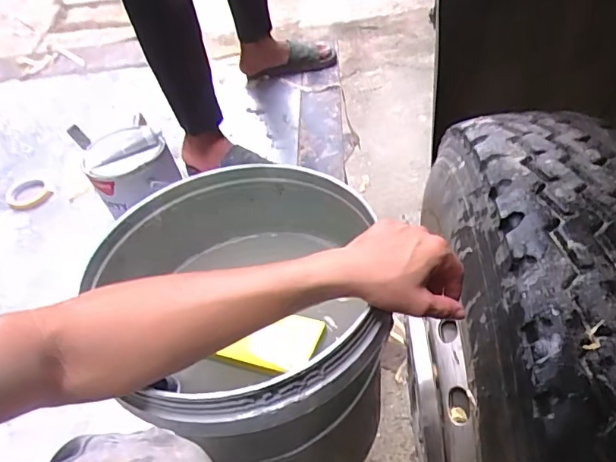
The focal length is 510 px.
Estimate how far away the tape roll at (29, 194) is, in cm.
112.5
